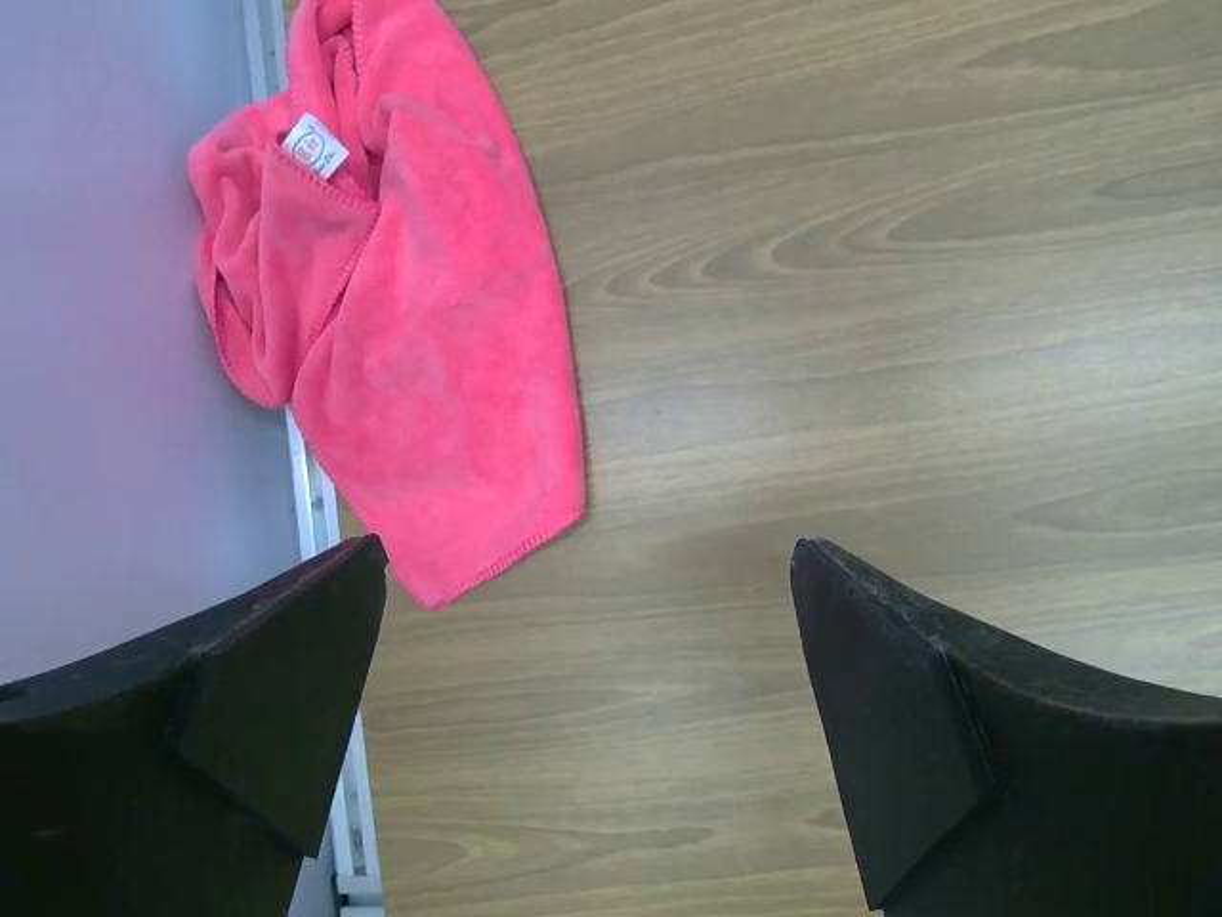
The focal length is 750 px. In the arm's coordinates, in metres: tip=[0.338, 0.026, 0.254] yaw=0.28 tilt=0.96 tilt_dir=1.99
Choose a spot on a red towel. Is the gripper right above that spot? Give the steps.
Red towel: pixel (384, 297)
Where the gripper would land: (695, 526)
Gap right in the image ≈ -0.161 m
Gap up in the image ≈ 0.122 m
Image right, in the arm's axes = (cos(yaw), sin(yaw)) = (cos(0.28), sin(0.28)) = (0.961, 0.276)
Image up, in the arm's axes = (-sin(yaw), cos(yaw)) = (-0.276, 0.961)
Move = gap right * image right + gap up * image up = -0.161 * (0.961, 0.276) + 0.122 * (-0.276, 0.961) = (-0.188, 0.073) m
New position = tip + move = (0.338, 0.026) + (-0.188, 0.073) = (0.150, 0.099) m
Length of the move = sqrt((-0.188)^2 + 0.073^2) = 0.202 m
Lined up (within 0.02 m)? 0.202 >= 0.02, so no
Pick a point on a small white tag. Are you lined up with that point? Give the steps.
Small white tag: pixel (312, 144)
Where the gripper would land: (695, 526)
Gap right in the image ≈ -0.196 m
Gap up in the image ≈ 0.202 m
Image right, in the arm's axes = (cos(yaw), sin(yaw)) = (cos(0.28), sin(0.28)) = (0.961, 0.276)
Image up, in the arm's axes = (-sin(yaw), cos(yaw)) = (-0.276, 0.961)
Move = gap right * image right + gap up * image up = -0.196 * (0.961, 0.276) + 0.202 * (-0.276, 0.961) = (-0.244, 0.140) m
New position = tip + move = (0.338, 0.026) + (-0.244, 0.140) = (0.094, 0.166) m
Length of the move = sqrt((-0.244)^2 + 0.140^2) = 0.281 m
Lined up (within 0.02 m)? 0.281 >= 0.02, so no
